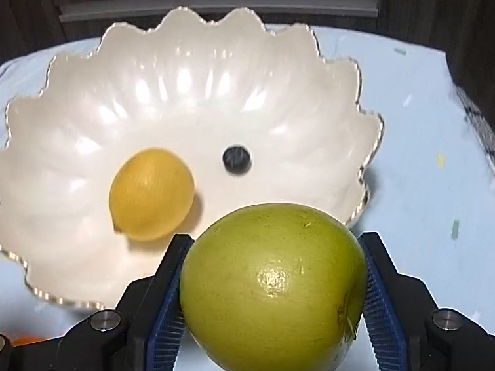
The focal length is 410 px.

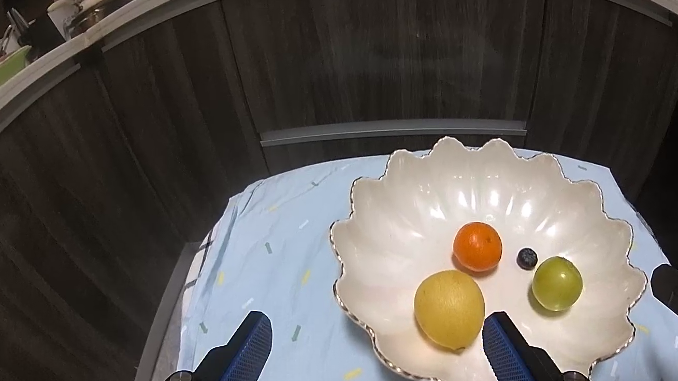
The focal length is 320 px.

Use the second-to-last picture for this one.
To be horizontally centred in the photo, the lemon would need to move right.
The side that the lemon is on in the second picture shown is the right.
